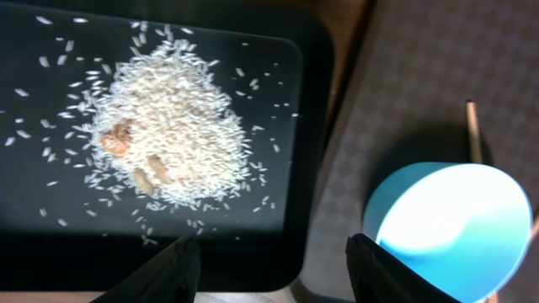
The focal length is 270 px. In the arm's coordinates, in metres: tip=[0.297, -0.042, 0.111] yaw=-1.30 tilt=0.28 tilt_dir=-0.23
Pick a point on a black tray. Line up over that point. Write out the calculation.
Black tray: pixel (56, 257)
Going straight down, the gripper lands at: (249, 164)
Offset right in the picture ≈ -0.141 m
Offset up in the picture ≈ -0.066 m
Picture right, in the arm's axes = (cos(yaw), sin(yaw)) = (cos(-1.30), sin(-1.30)) = (0.267, -0.964)
Picture up, in the arm's axes = (-sin(yaw), cos(yaw)) = (0.964, 0.267)
Move = offset right × picture right + offset up × picture up = -0.141 × (0.267, -0.964) + (-0.066) × (0.964, 0.267) = (-0.101, 0.118) m
New position = tip + move = (0.297, -0.042) + (-0.101, 0.118) = (0.196, 0.076) m
Length of the move = √((-0.101)² + 0.118²) = 0.155 m
Lined up already (within 0.02 m)? 0.155 ≥ 0.02, so no
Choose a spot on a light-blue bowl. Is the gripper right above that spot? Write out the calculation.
Light-blue bowl: pixel (448, 217)
Going straight down, the gripper lands at: (249, 164)
Offset right in the picture ≈ 0.174 m
Offset up in the picture ≈ -0.050 m
Picture right, in the arm's axes = (cos(yaw), sin(yaw)) = (cos(-1.30), sin(-1.30)) = (0.267, -0.964)
Picture up, in the arm's axes = (-sin(yaw), cos(yaw)) = (0.964, 0.267)
Move = offset right × picture right + offset up × picture up = 0.174 × (0.267, -0.964) + (-0.050) × (0.964, 0.267) = (-0.002, -0.181) m
New position = tip + move = (0.297, -0.042) + (-0.002, -0.181) = (0.295, -0.223) m
Length of the move = √((-0.002)² + (-0.181)²) = 0.181 m
Lined up (within 0.02 m)? 0.181 ≥ 0.02, so no
